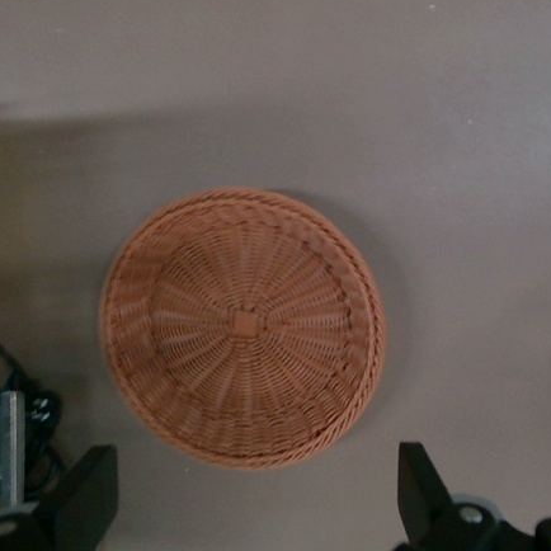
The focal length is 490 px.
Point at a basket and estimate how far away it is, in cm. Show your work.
Location: (243, 321)
Edges: (141, 226), (346, 431)
Size in the image = √((346 - 141)² + (431 - 226)²) = 290 px
Real size ≈ 29.0 cm
Distance from the camera = focal length × real size / size in the image = 490 × 29.0 / 290 = 49.0 cm
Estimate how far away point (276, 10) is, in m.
0.501
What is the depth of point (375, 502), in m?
0.571
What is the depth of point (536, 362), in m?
0.537
